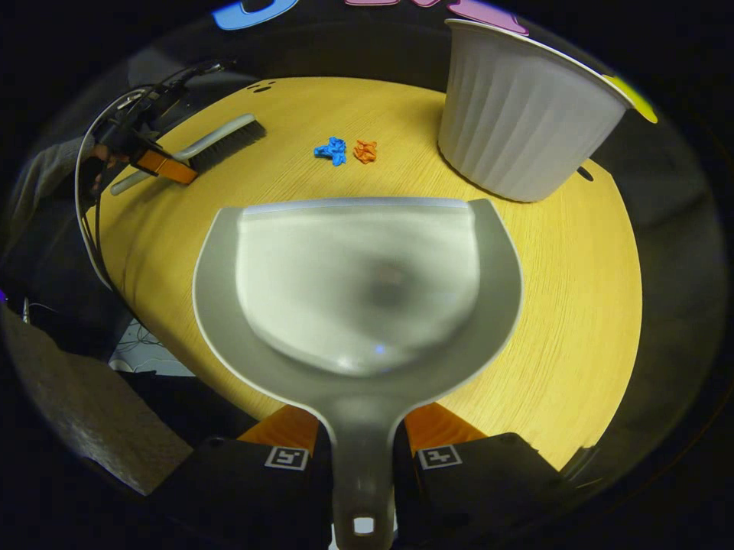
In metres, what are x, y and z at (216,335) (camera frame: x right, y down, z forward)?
(-0.088, 0.040, 0.120)

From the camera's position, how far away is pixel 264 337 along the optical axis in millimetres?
153

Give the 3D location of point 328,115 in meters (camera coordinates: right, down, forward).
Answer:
(-0.065, -0.321, 0.343)

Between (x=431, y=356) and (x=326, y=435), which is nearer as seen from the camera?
(x=326, y=435)

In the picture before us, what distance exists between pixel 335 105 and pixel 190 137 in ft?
1.11

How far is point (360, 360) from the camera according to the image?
0.497 feet

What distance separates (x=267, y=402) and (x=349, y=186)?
0.869ft

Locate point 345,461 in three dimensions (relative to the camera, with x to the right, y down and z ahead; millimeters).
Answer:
(-8, 88, 74)

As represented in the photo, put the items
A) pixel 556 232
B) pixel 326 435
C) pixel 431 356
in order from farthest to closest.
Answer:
pixel 556 232 → pixel 431 356 → pixel 326 435

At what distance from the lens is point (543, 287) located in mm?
216

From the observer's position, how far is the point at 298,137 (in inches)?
12.29

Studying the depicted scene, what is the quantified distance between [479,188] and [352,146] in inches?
7.14

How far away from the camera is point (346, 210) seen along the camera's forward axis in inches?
6.86

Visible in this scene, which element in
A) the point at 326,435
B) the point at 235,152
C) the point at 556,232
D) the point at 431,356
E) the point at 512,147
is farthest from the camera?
the point at 235,152

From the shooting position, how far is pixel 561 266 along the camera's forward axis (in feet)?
0.74

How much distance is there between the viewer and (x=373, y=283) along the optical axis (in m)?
0.17

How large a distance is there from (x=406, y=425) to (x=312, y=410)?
0.153 ft

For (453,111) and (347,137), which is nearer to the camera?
(453,111)

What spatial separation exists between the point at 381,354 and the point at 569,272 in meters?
0.26

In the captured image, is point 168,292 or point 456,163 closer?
point 168,292

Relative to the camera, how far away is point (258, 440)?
0.07 m

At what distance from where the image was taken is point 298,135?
1.033 feet

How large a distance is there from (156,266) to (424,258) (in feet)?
1.02
